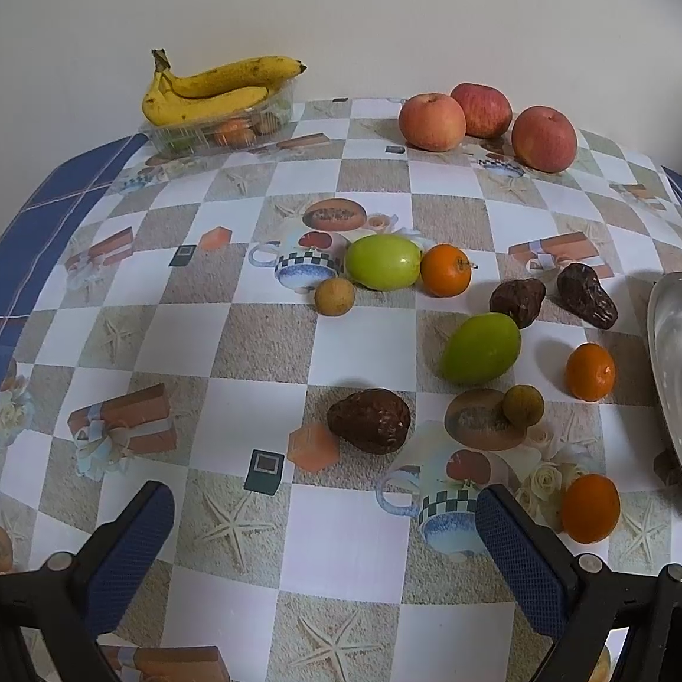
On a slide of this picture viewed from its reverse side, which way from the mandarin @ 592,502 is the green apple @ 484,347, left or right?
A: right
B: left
A
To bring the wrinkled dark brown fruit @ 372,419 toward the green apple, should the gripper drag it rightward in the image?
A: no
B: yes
B
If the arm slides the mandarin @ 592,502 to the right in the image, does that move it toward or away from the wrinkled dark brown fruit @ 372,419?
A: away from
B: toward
A
